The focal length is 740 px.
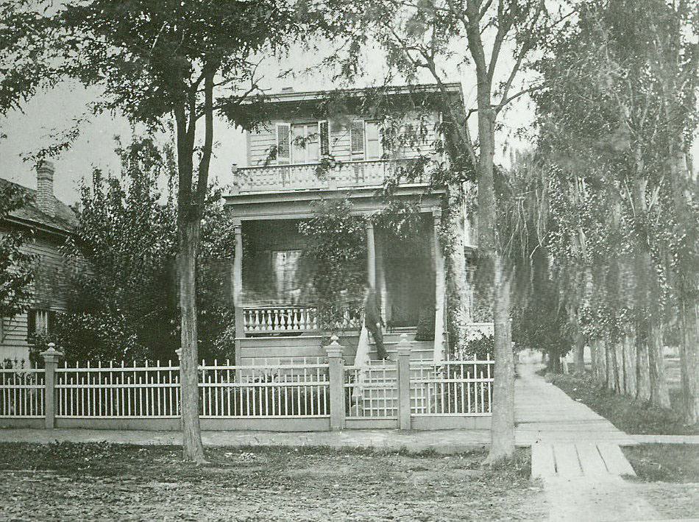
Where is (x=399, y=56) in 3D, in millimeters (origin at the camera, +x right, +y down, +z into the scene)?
(568, -2305, 8297)

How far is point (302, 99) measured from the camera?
8875 millimetres

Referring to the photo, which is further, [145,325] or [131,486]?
[145,325]

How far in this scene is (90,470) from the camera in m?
7.75

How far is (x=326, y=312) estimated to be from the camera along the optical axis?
13812 mm

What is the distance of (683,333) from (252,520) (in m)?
6.09

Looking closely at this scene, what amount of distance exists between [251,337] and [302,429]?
400cm

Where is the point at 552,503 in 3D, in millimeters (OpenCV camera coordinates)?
(1621, 1942, 5887)

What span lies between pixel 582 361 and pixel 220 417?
17220mm

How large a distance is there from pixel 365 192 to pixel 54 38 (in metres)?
4.88

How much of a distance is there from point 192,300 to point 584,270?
26.5ft

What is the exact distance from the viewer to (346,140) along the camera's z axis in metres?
12.5

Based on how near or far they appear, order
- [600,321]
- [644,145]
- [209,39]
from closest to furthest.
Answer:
[209,39]
[644,145]
[600,321]

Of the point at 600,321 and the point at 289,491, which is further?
the point at 600,321

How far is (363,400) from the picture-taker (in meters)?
11.0

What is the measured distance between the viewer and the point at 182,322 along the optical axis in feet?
27.7

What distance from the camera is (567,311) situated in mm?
16891

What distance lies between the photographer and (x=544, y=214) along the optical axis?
49.7 ft

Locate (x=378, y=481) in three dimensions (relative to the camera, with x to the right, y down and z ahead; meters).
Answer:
(0.28, 2.12, 7.08)

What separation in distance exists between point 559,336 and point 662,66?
16.7 metres

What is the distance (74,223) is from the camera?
11609mm

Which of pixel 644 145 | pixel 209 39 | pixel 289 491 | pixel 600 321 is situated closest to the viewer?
pixel 289 491

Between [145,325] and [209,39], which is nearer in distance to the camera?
[209,39]
